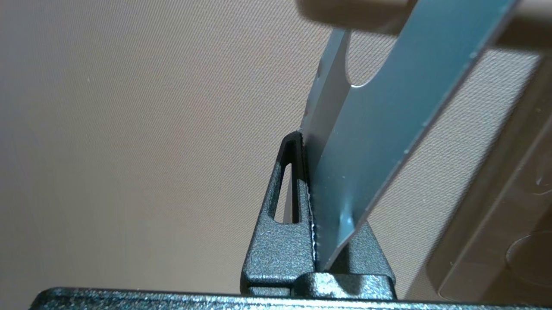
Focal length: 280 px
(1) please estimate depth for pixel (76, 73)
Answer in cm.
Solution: 21.8 cm from the camera.
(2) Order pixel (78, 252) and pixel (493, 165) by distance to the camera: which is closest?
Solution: It looks like pixel (493, 165) is nearer.
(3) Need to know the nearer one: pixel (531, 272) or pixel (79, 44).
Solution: Pretty sure it's pixel (531, 272).
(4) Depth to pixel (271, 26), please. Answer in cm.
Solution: That's 14.9 cm.
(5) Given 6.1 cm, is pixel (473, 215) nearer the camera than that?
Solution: nope
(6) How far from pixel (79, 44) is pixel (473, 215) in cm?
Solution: About 28.3 cm, straight-line.
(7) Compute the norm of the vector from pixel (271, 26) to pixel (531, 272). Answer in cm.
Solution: Just about 18.6 cm.
